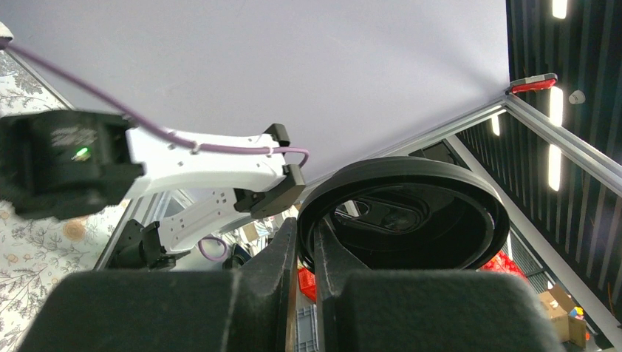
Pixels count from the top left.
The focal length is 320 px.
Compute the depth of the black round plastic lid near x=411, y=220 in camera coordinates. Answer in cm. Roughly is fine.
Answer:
14 centimetres
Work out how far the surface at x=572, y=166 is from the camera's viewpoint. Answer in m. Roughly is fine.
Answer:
2.95 metres
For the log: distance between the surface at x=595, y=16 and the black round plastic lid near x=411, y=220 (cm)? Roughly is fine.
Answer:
286 centimetres
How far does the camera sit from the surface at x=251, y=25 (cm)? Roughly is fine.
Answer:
69 centimetres
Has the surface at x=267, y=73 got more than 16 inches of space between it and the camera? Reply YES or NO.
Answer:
YES
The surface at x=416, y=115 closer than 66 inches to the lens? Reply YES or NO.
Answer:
YES
